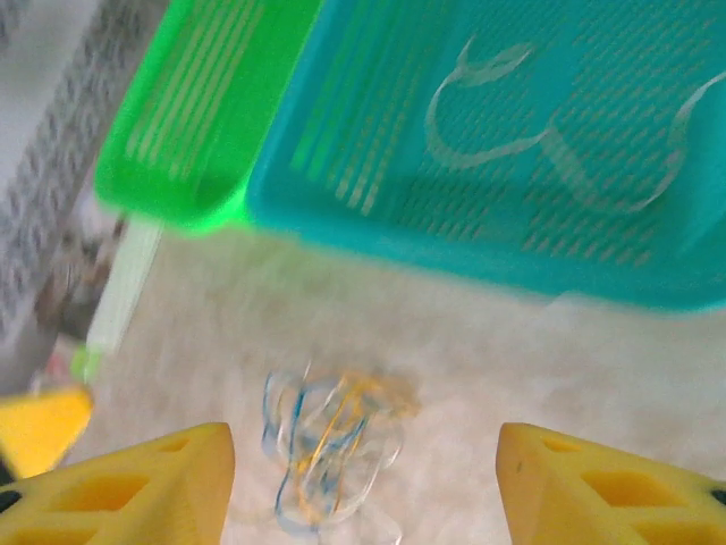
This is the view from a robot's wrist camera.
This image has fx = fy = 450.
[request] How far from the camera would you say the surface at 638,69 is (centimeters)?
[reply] Around 27.5 centimetres
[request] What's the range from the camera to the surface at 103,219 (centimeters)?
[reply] Around 53.8 centimetres
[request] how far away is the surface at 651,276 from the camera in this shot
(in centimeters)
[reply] Around 14.8 centimetres
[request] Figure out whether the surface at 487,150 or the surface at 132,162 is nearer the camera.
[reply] The surface at 487,150
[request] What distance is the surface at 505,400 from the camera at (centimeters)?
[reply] Around 26.1 centimetres
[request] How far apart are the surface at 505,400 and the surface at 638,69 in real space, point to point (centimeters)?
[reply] Around 22.0 centimetres
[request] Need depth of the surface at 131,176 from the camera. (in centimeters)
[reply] Around 46.4 centimetres
